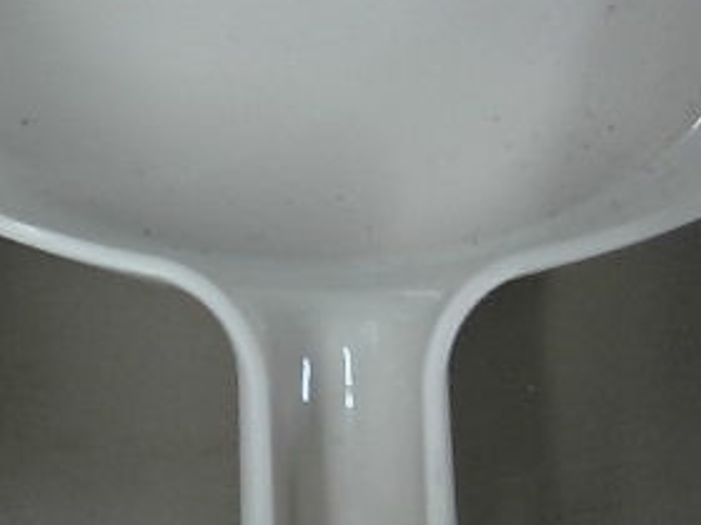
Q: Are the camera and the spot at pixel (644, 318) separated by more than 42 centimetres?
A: No.
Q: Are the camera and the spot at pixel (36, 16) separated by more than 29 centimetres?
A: No.
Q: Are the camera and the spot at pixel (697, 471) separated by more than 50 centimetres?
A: No.
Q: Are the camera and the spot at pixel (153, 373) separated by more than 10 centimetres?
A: Yes.
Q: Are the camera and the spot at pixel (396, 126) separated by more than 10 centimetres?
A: Yes.
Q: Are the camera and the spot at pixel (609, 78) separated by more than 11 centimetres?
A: Yes.
